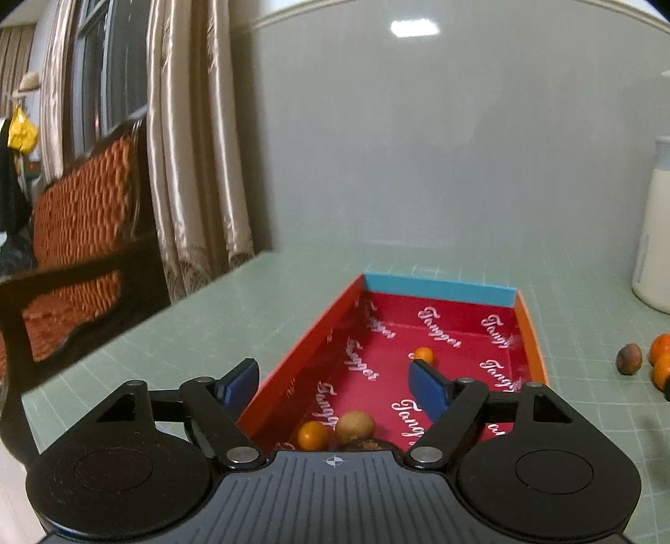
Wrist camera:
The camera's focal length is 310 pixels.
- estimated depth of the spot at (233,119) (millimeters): 558
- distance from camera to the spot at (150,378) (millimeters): 266
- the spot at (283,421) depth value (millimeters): 194
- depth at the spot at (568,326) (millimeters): 296
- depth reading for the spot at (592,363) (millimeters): 231
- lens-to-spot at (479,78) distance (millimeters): 392
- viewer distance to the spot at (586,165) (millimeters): 360
